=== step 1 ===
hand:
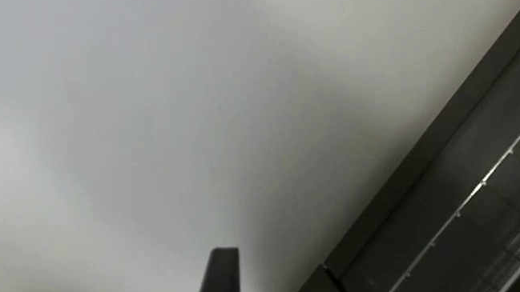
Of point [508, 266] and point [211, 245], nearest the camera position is point [508, 266].
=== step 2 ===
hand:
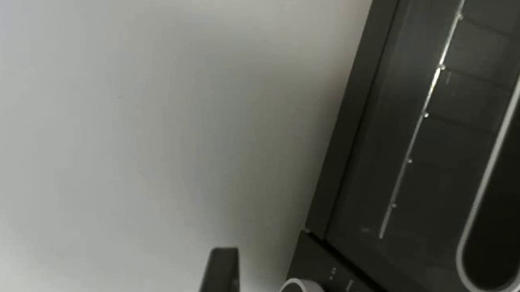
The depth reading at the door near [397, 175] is 30 cm.
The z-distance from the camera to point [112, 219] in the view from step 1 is 41 cm.
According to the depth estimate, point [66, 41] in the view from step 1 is 37 cm from the camera.
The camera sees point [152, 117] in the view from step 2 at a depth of 35 cm.
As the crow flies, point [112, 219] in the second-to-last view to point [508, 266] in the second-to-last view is 26 cm.
